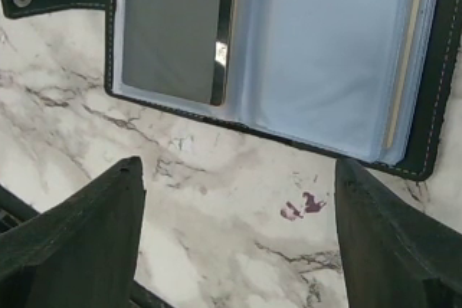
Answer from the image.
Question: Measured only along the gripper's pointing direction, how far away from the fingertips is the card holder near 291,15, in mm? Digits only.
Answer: 86

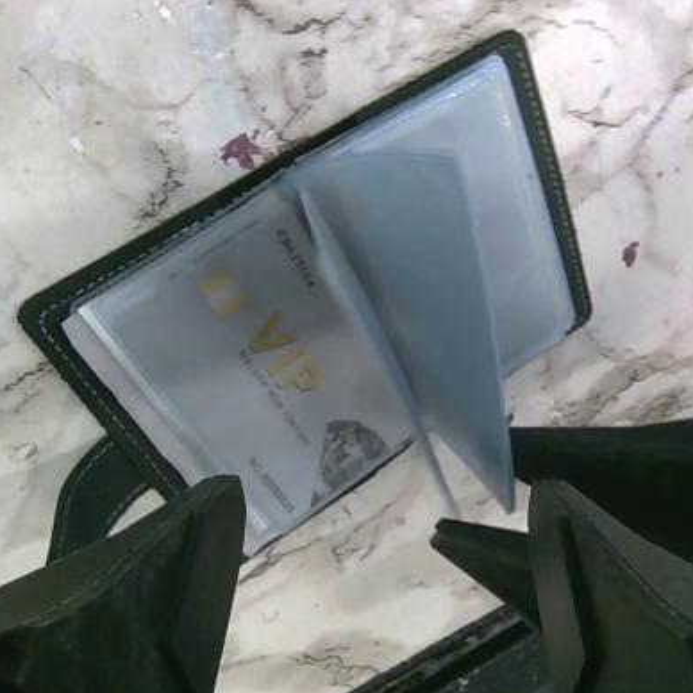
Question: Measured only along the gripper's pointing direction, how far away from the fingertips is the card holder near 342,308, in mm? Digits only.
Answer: 71

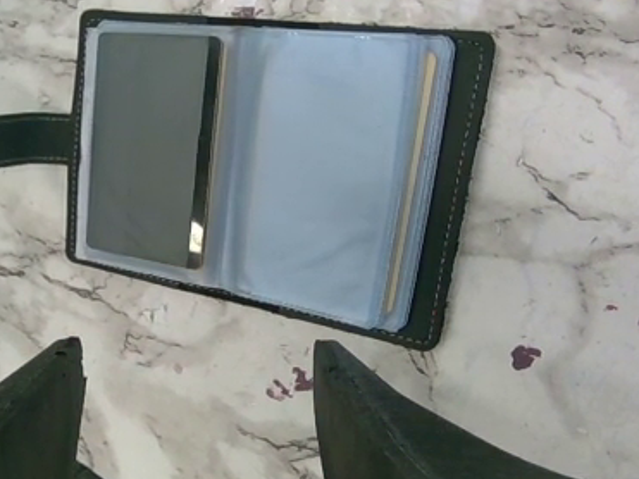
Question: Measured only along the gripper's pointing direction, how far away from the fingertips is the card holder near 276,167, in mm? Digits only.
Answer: 98

